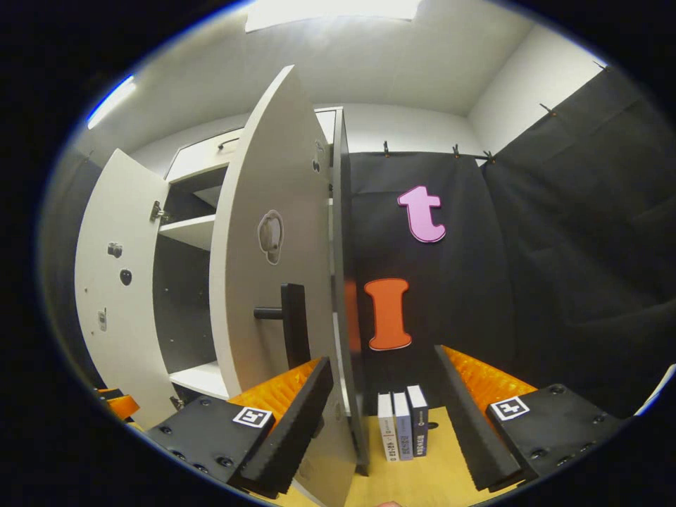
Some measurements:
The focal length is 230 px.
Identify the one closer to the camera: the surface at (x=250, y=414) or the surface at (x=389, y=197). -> The surface at (x=250, y=414)
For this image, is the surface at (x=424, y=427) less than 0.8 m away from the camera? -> Yep
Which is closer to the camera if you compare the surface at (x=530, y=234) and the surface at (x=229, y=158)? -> The surface at (x=229, y=158)
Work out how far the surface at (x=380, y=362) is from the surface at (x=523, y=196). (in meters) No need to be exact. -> 1.02 m
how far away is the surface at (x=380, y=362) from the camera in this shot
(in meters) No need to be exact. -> 0.77 m
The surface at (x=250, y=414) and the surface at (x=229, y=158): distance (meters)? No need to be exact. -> 0.59 m
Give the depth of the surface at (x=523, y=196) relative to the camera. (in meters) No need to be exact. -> 0.72 m
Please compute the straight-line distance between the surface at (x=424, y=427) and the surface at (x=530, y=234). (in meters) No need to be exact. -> 0.89 m
